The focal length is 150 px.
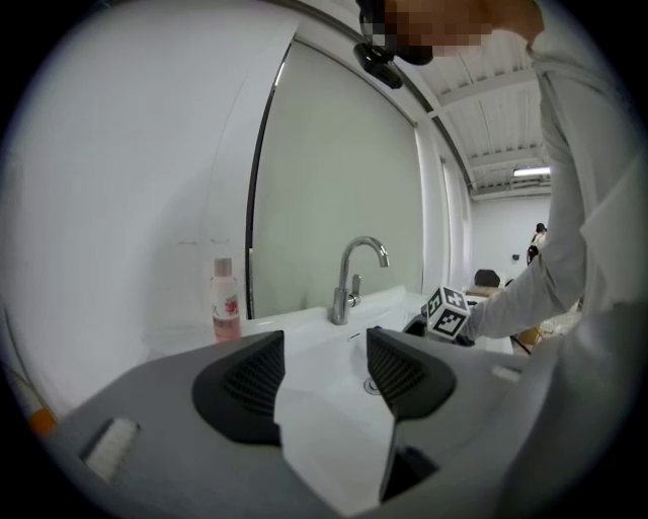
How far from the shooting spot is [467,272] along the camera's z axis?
219.1 centimetres

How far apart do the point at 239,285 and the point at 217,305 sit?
0.370 feet

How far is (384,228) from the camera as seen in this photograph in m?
0.883

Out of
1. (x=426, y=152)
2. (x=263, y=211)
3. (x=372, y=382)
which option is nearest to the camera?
(x=372, y=382)

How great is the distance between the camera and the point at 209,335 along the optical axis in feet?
0.857

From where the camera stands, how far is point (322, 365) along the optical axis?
0.327m

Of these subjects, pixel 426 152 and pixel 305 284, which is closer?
pixel 305 284

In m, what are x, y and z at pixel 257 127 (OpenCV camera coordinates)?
(-0.190, -0.361, 0.323)

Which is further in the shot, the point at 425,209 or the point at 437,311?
the point at 425,209

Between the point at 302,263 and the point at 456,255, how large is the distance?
7.992 ft

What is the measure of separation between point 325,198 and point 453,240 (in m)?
2.301

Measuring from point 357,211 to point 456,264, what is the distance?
2158mm

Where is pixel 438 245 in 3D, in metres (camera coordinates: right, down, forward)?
(1.064, -0.110, 1.247)

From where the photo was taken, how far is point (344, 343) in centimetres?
37.7

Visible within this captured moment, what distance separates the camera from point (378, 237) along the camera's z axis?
2.781 feet

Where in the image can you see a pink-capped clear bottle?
[225, 300]

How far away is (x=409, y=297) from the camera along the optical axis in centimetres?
70.7

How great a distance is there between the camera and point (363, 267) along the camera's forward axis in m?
0.781
